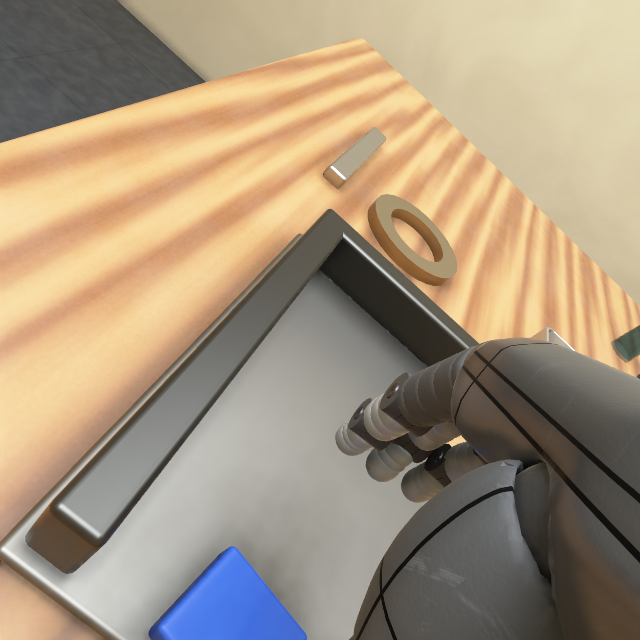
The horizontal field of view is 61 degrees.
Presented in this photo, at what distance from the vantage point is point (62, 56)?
5.551ft

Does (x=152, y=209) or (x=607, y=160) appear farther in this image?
(x=607, y=160)

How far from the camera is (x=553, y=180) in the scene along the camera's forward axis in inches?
75.47

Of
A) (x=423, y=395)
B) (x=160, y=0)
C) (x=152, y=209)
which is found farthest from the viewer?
(x=160, y=0)

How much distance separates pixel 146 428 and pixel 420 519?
109mm

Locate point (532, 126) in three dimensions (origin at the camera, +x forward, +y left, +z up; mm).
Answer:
(1852, -733, 667)

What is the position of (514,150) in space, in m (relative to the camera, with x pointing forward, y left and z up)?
(1.910, -0.691, 0.602)

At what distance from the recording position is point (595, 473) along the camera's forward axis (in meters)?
0.06

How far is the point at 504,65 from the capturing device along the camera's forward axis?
1788mm

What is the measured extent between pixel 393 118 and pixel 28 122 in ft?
4.05

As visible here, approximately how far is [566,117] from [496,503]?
2.04 m

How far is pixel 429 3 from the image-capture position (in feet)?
5.80

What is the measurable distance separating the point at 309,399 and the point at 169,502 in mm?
89

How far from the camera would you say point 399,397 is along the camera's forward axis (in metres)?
0.14

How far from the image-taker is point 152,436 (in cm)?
16.4

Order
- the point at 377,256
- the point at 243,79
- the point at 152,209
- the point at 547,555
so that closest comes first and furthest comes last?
the point at 547,555 → the point at 152,209 → the point at 377,256 → the point at 243,79

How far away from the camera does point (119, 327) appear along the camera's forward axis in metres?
0.22

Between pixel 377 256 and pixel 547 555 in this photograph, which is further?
pixel 377 256

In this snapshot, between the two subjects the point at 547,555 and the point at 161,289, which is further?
the point at 161,289

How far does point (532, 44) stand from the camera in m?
1.73

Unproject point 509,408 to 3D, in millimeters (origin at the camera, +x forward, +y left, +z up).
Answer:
(88, -31, -15)

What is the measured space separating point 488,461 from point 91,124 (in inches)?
10.96

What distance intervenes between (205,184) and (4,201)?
117mm
